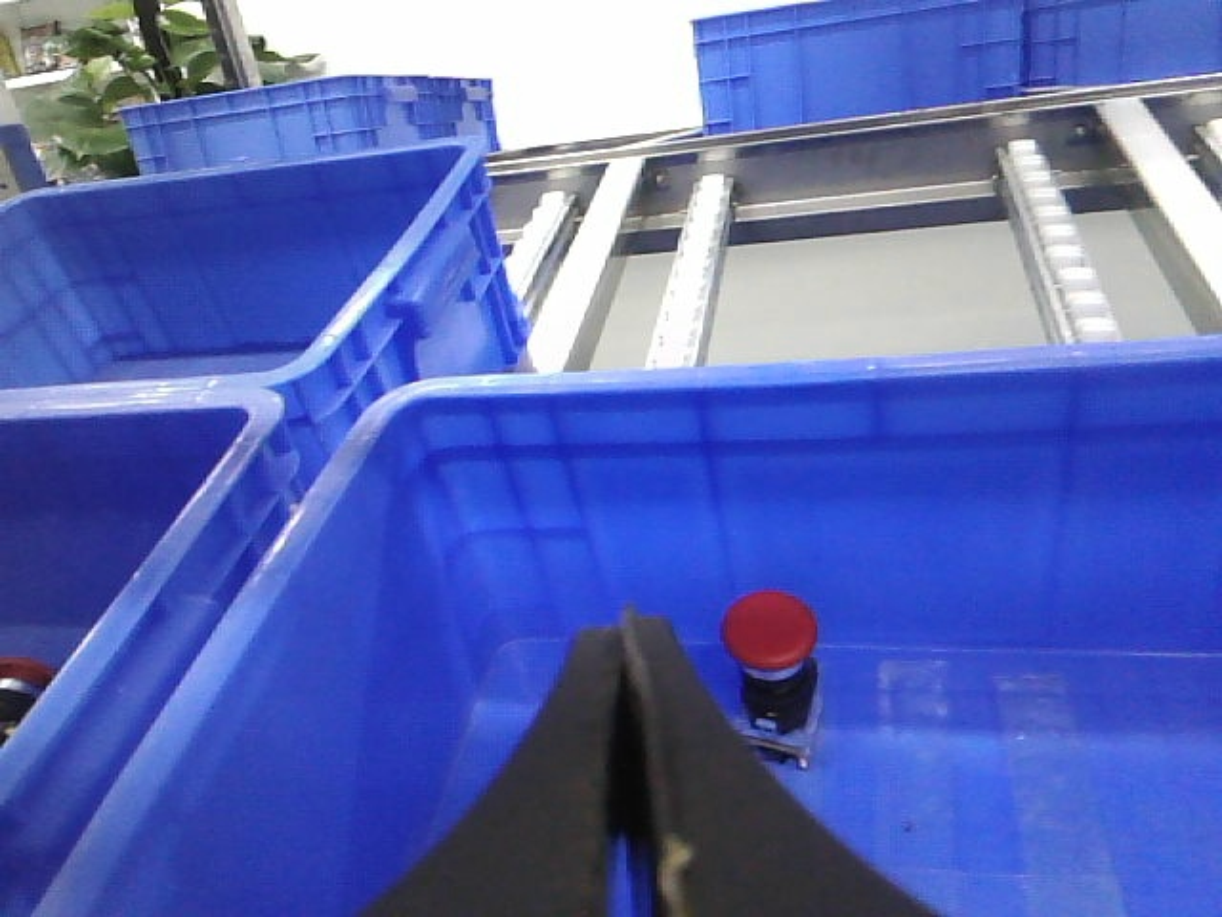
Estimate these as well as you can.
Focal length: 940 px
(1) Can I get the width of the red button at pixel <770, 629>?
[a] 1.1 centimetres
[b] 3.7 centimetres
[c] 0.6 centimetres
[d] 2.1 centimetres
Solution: [b]
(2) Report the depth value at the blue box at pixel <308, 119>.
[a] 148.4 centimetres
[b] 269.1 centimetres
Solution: [a]
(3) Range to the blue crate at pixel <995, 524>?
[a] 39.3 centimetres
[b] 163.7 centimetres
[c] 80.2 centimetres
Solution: [a]
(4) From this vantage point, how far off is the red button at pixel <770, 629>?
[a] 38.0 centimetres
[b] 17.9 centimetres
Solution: [a]
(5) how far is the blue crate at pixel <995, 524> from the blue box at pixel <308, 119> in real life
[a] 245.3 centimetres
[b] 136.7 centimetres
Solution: [b]
